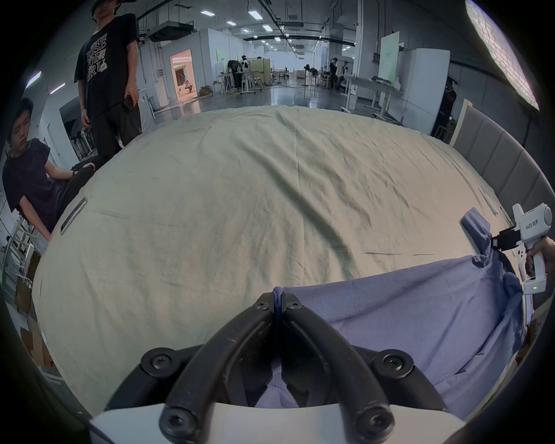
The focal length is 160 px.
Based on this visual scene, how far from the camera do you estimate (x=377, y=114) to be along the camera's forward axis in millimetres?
2480

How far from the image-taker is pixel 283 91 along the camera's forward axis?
12.587 feet

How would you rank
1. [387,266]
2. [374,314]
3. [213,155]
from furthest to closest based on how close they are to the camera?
[213,155] > [387,266] > [374,314]

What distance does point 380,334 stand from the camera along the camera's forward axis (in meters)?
0.126

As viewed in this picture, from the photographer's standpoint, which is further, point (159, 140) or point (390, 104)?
point (390, 104)

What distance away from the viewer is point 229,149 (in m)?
0.354

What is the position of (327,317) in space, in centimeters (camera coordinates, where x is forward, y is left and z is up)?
(14.0, -4.9, -9.3)

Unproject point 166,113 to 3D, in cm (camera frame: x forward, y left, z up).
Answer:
(358.8, 345.0, 338.8)

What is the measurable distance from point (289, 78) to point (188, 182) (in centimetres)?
710.4

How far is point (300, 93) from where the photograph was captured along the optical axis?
3699 mm

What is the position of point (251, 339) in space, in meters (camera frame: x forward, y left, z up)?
(0.063, 0.012, -0.054)

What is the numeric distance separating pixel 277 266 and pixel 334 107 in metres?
3.677

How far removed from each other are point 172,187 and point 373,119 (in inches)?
34.95

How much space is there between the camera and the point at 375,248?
0.189 meters

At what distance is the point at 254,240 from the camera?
201 millimetres

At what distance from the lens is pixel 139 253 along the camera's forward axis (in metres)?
0.185

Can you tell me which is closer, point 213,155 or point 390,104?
point 213,155

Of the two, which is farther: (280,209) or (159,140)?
(159,140)

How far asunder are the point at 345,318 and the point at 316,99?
4.493 metres

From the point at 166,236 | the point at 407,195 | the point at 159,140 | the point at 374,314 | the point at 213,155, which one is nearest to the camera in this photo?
the point at 374,314

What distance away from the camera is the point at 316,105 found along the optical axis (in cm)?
274.4

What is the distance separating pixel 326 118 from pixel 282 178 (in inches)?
17.84

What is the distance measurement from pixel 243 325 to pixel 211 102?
17.086 feet
